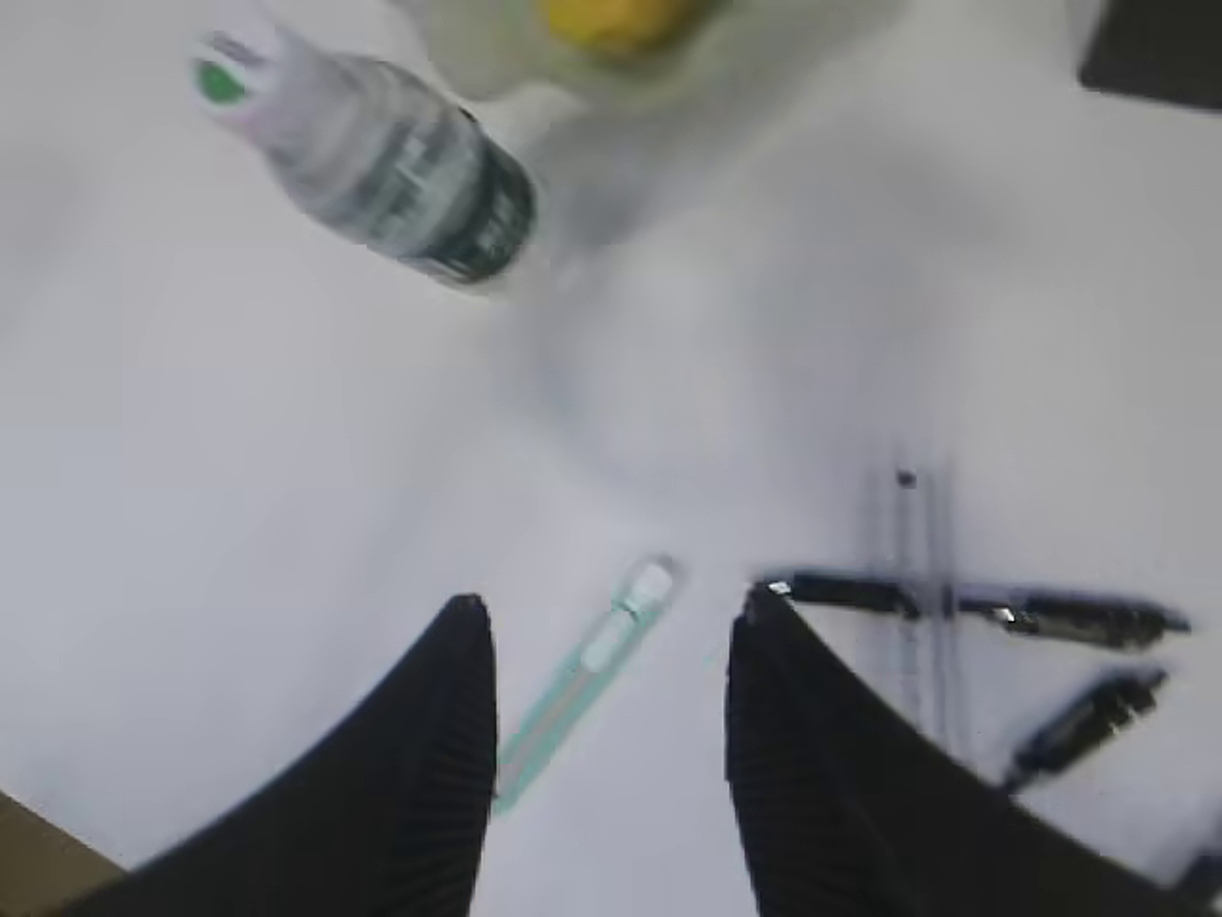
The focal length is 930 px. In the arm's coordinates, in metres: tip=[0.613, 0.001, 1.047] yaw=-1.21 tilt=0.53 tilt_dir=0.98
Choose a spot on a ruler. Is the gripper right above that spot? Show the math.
Ruler: pixel (917, 574)
Spot straight below the gripper: (809, 485)
Gap right in the picture ≈ 0.040 m
Gap up in the picture ≈ -0.032 m
Picture right, in the arm's axes = (cos(yaw), sin(yaw)) = (cos(-1.21), sin(-1.21)) = (0.353, -0.936)
Picture up, in the arm's axes = (-sin(yaw), cos(yaw)) = (0.936, 0.353)
Move = gap right × picture right + gap up × picture up = 0.040 × (0.353, -0.936) + (-0.032) × (0.936, 0.353) = (-0.016, -0.049) m
New position = tip + move = (0.613, 0.001) + (-0.016, -0.049) = (0.597, -0.048) m
Distance to move = √((-0.016)² + (-0.049)²) = 0.052 m
Lined up (within 0.02 m)? 0.052 ≥ 0.02, so no
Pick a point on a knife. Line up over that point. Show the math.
Knife: pixel (571, 707)
Spot straight below the gripper: (809, 485)
Gap right in the picture ≈ -0.096 m
Gap up in the picture ≈ -0.092 m
Picture right, in the arm's axes = (cos(yaw), sin(yaw)) = (cos(-1.21), sin(-1.21)) = (0.353, -0.936)
Picture up, in the arm's axes = (-sin(yaw), cos(yaw)) = (0.936, 0.353)
Move = gap right × picture right + gap up × picture up = -0.096 × (0.353, -0.936) + (-0.092) × (0.936, 0.353) = (-0.120, 0.057) m
New position = tip + move = (0.613, 0.001) + (-0.120, 0.057) = (0.493, 0.058) m
Distance to move = √((-0.120)² + 0.057²) = 0.133 m
Already lined up (within 0.02 m)? 0.133 ≥ 0.02, so no
